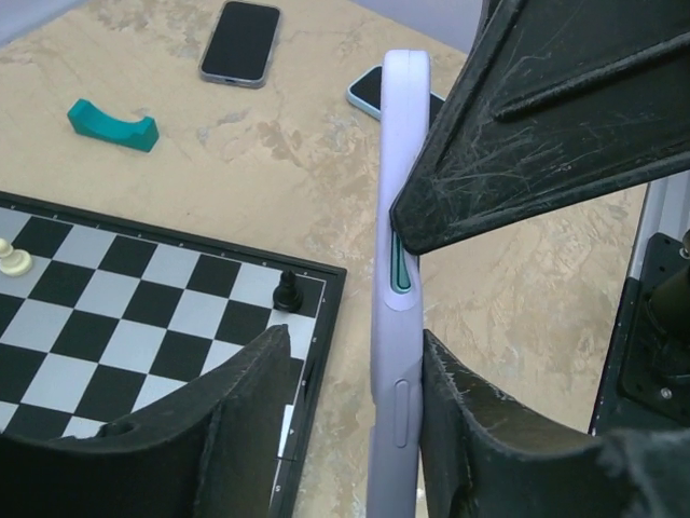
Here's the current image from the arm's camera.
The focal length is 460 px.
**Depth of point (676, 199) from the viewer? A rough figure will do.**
51 cm

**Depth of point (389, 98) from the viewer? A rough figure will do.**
12 cm

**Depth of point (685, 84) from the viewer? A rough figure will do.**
9 cm

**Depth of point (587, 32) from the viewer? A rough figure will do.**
9 cm

